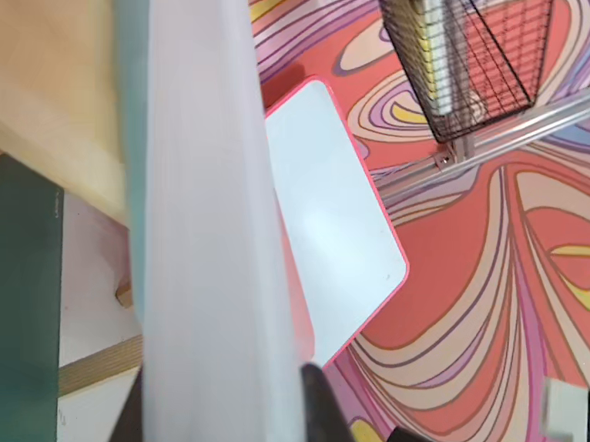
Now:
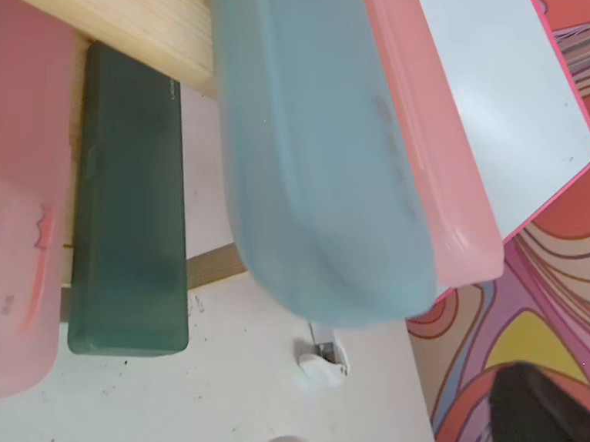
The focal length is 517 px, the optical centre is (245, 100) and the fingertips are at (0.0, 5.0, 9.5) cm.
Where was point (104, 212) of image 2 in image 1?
out of view
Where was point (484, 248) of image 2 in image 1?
[308, 353]
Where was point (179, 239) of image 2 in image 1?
[54, 349]
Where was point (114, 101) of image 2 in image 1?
[4, 218]
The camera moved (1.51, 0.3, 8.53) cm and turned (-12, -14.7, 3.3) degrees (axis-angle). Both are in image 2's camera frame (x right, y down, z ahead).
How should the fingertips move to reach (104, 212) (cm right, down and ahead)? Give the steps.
In image 1: out of view, so can't triangulate
Estimated depth ≈ 30.0 cm
Right of the camera ≈ -8.2 cm
Down from the camera ≈ 6.1 cm
Offset = (right, down, depth) − fingertips = (-8.2, 6.1, 30.0) − (0.0, 5.0, 9.5) = (-8.2, 1.1, 20.5) cm
Would closing now pinch that exact spot? no
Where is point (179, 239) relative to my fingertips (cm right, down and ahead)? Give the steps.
In image 1: (54, 349)
Lens distortion: small, but non-square pixels can throw off triangulation
Estimated depth ≈ 33.7 cm
Right of the camera ≈ -4.3 cm
Down from the camera ≈ 8.5 cm
Offset = (right, down, depth) − fingertips = (-4.3, 8.5, 33.7) − (0.0, 5.0, 9.5) = (-4.3, 3.5, 24.2) cm
Would closing now pinch that exact spot? no
